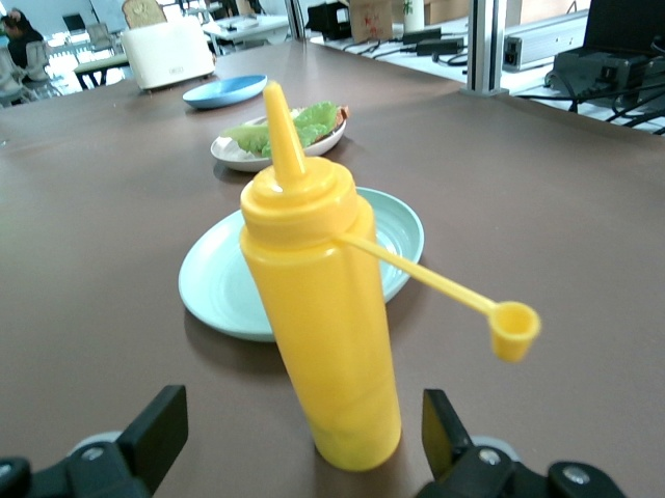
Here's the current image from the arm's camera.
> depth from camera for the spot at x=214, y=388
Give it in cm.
25.6 centimetres.
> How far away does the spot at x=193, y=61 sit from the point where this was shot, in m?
1.217 metres.
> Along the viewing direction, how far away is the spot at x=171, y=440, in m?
0.136 metres.
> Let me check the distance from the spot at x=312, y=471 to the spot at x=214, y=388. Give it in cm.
8.8 centimetres.
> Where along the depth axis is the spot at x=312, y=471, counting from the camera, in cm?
20.3 centimetres.
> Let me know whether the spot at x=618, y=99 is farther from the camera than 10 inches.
Yes.
